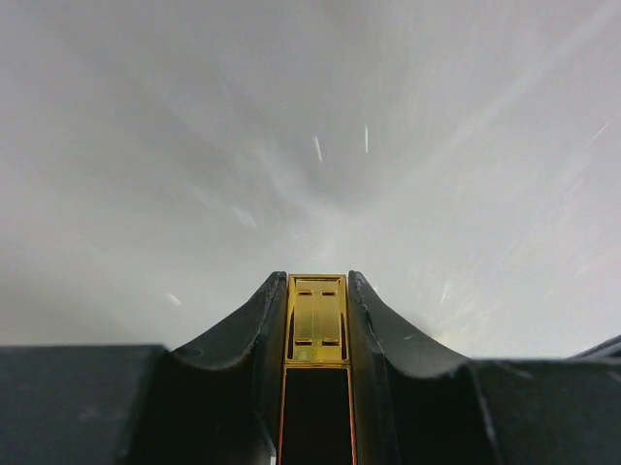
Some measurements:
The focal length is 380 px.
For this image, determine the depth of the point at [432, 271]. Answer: 20.9 cm.
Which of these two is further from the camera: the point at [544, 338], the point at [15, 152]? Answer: The point at [544, 338].
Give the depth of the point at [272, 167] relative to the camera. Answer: 17.3 cm.
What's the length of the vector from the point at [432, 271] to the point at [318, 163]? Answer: 9.0 cm.
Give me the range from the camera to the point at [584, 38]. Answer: 13.8 cm.
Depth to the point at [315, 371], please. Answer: 11.1 cm.
